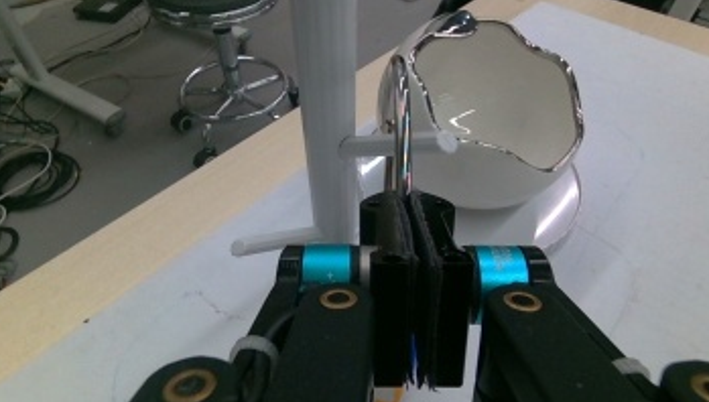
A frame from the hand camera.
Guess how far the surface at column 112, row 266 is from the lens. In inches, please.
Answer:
12.2 inches
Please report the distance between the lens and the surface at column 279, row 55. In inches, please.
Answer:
63.9 inches
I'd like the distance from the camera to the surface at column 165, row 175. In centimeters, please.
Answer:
128.7 centimeters
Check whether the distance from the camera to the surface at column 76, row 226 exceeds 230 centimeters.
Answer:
nope
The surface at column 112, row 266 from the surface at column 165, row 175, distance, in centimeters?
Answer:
105.5 centimeters
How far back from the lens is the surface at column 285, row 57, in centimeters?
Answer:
161.7 centimeters
